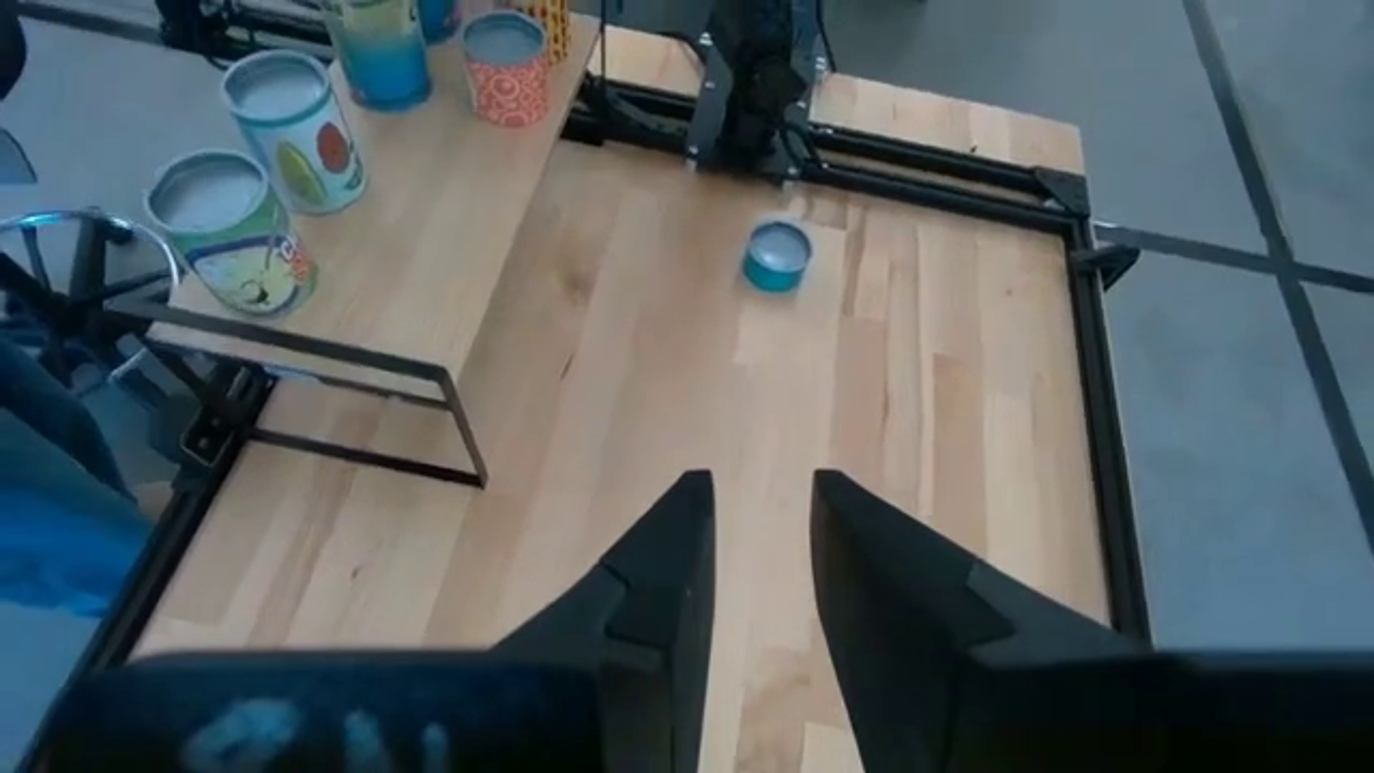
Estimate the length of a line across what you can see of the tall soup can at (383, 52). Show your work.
True span ≈ 6.1 cm
Edges: (340, 59), (424, 46)
Apparent span = √((424 − 340)² + (59 − 46)²) = 85 px
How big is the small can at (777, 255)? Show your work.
True span ≈ 7.7 cm
Edges: (766, 291), (789, 219)
Apparent span = √((789 − 766)² + (291 − 219)²) = 76 px
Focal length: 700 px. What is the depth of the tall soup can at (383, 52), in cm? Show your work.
Depth = focal length × true span / apparent span = 700 × 6.1 / 85 = 50.2 cm
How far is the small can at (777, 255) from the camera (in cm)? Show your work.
Depth = focal length × true span / apparent span = 700 × 7.7 / 76 = 70.9 cm
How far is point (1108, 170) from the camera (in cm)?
214.4
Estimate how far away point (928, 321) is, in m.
0.689
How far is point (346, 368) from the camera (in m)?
0.408
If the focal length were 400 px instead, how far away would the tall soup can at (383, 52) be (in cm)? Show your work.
Depth = focal length × true span / apparent span = 400 × 6.1 / 85 = 28.7 cm
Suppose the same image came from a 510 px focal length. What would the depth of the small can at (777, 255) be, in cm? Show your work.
Depth = focal length × true span / apparent span = 510 × 7.7 / 76 = 51.7 cm
